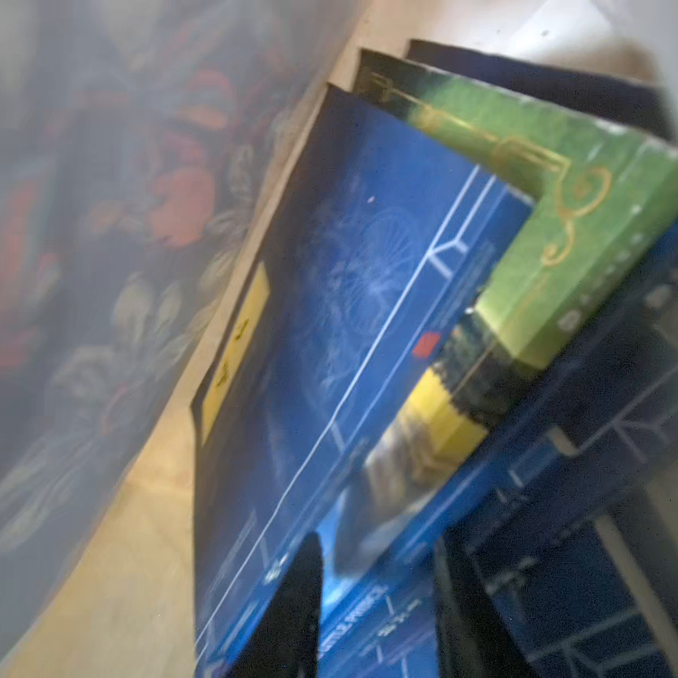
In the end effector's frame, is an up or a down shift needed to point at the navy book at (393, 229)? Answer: It's up.
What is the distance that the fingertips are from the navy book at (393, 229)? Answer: 79 mm, roughly.
